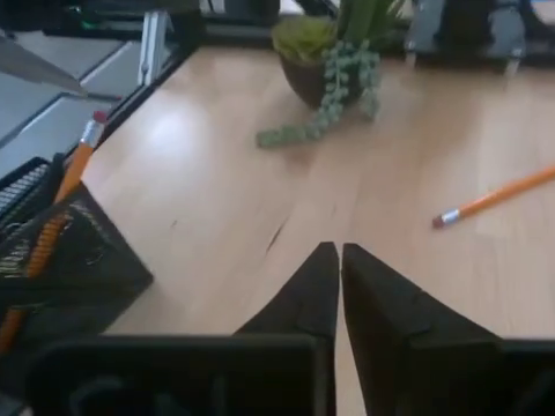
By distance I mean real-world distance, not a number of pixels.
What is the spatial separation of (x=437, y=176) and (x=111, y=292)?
0.26 meters

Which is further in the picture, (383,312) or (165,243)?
(165,243)

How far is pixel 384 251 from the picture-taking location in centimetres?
26.7

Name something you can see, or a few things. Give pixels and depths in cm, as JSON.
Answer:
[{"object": "loose orange pencil", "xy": [526, 183], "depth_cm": 28.4}]

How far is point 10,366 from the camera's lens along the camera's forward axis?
0.741 ft

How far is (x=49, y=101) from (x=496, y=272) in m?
2.47

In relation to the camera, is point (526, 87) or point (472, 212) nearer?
point (472, 212)

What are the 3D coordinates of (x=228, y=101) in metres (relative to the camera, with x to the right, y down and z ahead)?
(-0.055, -0.122, 0.433)

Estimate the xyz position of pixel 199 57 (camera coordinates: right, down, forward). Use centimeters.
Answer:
(-10.6, -20.6, 51.9)

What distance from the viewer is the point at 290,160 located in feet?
1.14

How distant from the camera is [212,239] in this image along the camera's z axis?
11.82 inches

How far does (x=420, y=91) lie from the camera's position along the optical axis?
39.1 cm

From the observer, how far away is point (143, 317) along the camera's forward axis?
10.40 inches

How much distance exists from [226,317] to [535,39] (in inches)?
16.91

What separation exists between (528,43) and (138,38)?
51.7 cm

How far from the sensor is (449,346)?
0.175 ft

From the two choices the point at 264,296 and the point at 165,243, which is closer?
the point at 264,296

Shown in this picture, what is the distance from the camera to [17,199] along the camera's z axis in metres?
0.36
